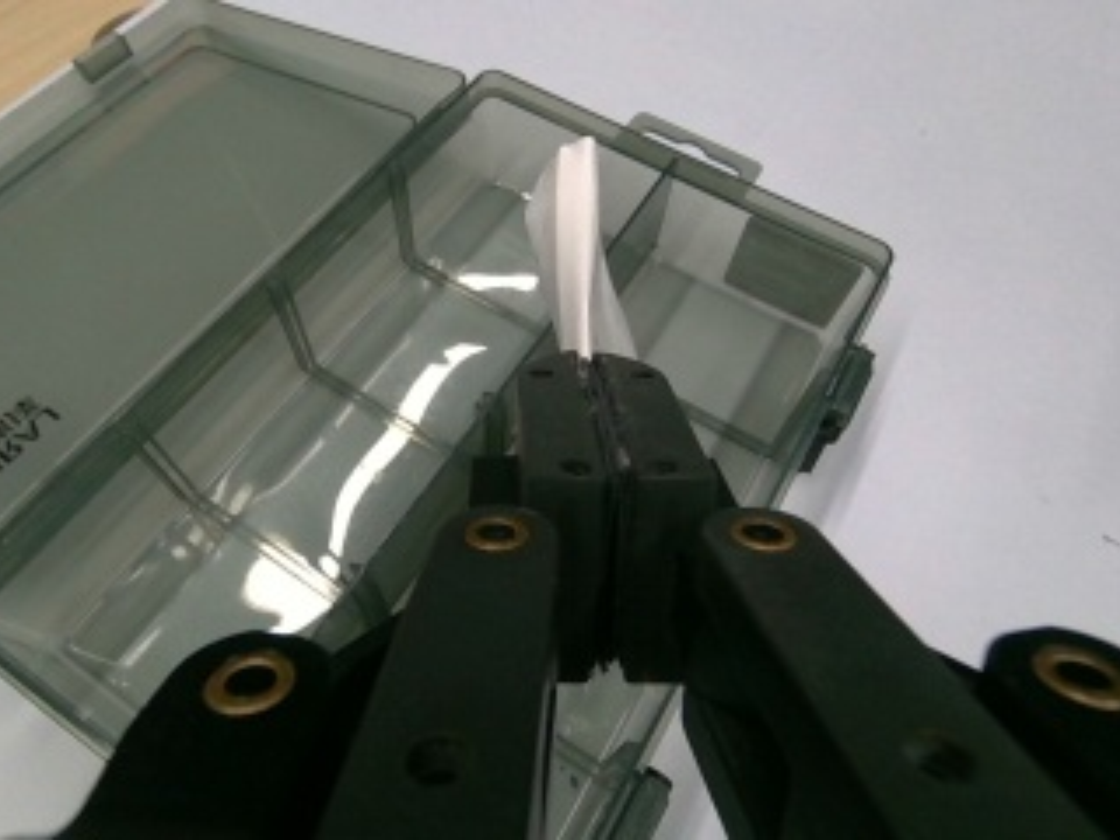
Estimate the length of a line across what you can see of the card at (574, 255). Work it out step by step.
Actual size ≈ 3.1 cm
Endpoints: (556, 160), (593, 352)
Size in pixels = √((593 - 556)² + (352 - 160)²) = 196 px
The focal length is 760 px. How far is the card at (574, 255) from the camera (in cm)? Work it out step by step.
Distance = focal length × actual size / size in pixels = 760 × 3.1 / 196 = 12.0 cm
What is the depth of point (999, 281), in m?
0.25
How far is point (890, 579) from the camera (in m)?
0.20
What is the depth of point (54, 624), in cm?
17.5
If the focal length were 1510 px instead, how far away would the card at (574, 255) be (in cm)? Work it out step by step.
Distance = focal length × actual size / size in pixels = 1510 × 3.1 / 196 = 23.9 cm
